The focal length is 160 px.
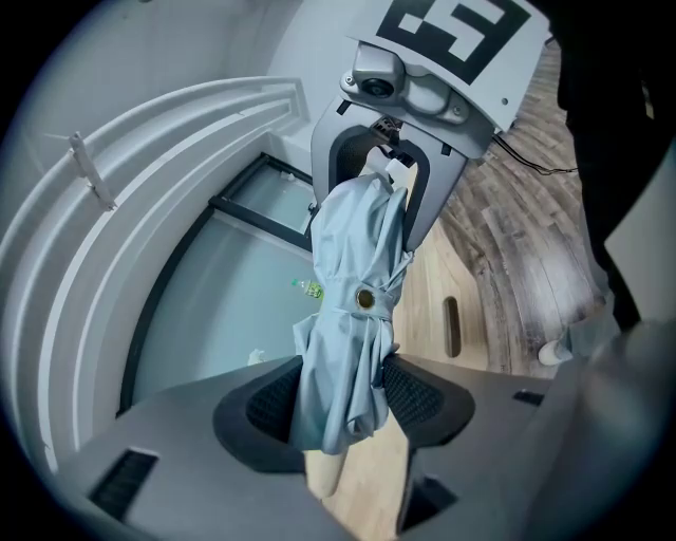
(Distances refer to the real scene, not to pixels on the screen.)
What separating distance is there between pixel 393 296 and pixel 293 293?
1.192 metres

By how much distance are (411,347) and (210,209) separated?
1558 millimetres

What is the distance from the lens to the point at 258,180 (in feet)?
4.619

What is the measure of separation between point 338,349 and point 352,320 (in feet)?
0.059

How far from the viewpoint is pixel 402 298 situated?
41.1 centimetres

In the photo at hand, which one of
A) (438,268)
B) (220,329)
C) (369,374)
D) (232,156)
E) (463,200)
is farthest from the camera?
(463,200)

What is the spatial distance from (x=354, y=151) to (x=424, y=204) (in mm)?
74

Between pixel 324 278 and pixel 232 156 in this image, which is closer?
pixel 324 278

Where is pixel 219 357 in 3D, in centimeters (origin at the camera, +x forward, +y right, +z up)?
(78.8, -76.4, -54.3)

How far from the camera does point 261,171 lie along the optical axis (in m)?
1.463

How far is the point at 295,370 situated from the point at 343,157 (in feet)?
0.489

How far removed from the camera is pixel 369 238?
0.101 meters

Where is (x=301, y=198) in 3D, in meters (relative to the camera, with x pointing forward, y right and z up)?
(1.614, -0.420, 0.808)

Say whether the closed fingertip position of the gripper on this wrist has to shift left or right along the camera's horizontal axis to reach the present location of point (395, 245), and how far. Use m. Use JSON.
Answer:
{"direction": "right", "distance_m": 0.032}

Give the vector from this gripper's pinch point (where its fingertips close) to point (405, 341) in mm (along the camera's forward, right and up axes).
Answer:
(237, 148, -114)

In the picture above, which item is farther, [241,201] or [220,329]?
[241,201]

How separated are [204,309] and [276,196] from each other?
1.210 m

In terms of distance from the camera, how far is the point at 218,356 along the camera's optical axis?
787mm

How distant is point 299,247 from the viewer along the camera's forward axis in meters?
1.349

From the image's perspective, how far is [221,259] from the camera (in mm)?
1010

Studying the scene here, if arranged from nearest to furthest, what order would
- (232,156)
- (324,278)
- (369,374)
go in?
(369,374) → (324,278) → (232,156)

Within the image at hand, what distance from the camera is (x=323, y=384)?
0.241ft

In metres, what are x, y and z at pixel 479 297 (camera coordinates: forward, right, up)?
(0.239, 0.259, -0.048)

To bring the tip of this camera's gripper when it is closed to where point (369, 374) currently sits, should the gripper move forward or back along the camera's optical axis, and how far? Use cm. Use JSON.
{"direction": "back", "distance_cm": 3.4}

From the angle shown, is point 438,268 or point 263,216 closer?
point 438,268

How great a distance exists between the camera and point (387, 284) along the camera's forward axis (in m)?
0.103

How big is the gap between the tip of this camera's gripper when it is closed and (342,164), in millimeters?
141
